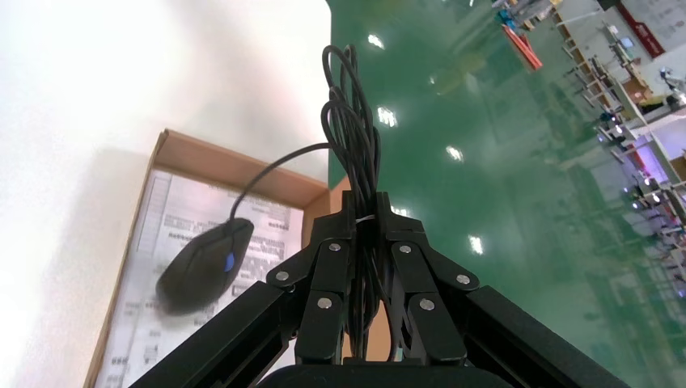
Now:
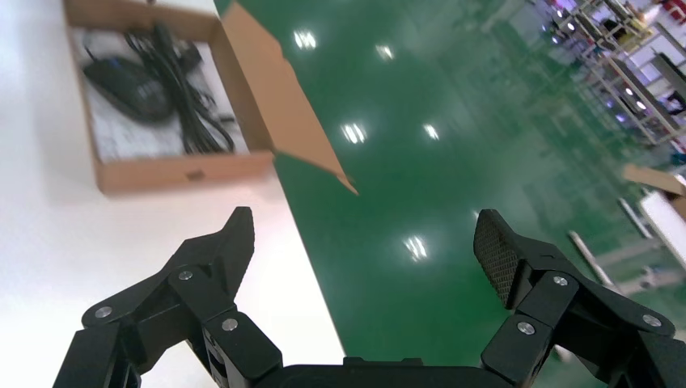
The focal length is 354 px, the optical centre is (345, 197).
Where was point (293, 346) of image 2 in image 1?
out of view
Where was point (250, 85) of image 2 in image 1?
hidden
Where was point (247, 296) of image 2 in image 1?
out of view
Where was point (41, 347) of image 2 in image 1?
out of view
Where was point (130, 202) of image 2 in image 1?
out of view
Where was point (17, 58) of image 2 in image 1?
[69, 189]
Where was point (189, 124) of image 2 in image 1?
hidden
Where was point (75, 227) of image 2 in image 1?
out of view
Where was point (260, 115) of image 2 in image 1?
hidden
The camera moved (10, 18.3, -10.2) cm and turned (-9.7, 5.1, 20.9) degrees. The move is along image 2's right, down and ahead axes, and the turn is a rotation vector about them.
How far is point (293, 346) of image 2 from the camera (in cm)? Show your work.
In image 1: out of view, so can't triangulate
Estimated depth ≈ 37.5 cm
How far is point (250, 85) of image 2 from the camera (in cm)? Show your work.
In image 1: hidden, so can't triangulate
Estimated depth ≈ 44.5 cm
